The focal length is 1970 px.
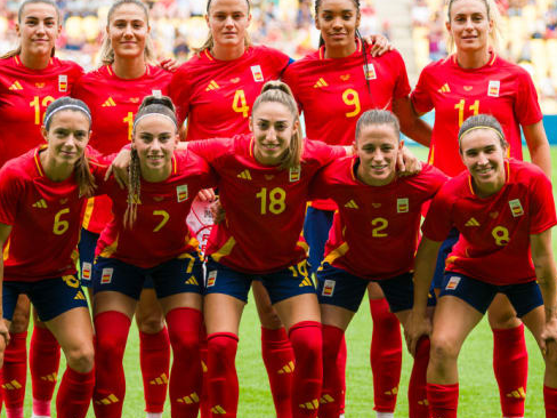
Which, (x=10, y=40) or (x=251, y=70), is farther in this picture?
(x=10, y=40)

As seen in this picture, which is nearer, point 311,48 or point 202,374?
point 202,374

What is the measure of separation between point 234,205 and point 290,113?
627 mm

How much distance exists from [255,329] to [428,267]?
20.8 feet

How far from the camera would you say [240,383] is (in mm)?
12558

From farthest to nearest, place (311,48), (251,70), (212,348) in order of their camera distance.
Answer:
(311,48)
(251,70)
(212,348)

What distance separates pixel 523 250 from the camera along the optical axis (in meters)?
9.33

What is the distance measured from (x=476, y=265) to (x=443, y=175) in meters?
0.48

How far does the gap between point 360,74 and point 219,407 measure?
2354 millimetres

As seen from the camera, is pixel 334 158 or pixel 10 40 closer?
pixel 334 158

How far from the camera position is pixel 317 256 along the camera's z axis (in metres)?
10.6

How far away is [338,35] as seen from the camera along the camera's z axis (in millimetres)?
10441

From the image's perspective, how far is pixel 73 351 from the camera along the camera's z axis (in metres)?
8.91

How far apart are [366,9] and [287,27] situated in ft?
8.45

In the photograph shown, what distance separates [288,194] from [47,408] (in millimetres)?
2038

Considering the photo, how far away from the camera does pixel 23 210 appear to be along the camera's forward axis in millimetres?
8992

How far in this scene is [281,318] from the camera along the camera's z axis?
9.45 meters

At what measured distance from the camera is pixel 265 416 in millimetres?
11202

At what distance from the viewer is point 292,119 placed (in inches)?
359

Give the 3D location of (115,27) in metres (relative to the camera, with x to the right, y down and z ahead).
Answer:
(-0.85, -0.95, 10.31)

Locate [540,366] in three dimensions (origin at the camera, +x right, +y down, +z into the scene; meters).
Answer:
(1.77, 1.06, 13.36)

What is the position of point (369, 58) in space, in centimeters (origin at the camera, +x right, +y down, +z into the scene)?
(49, -82, 1070)

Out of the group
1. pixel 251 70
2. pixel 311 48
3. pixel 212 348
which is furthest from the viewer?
pixel 311 48
